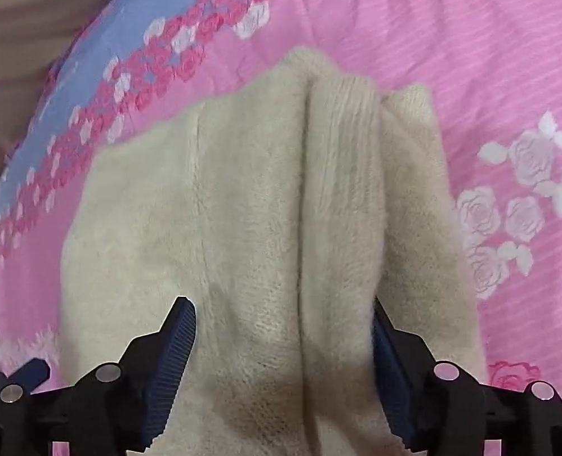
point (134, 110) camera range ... 0.322m
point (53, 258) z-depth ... 0.394m
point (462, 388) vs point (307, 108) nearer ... point (462, 388)
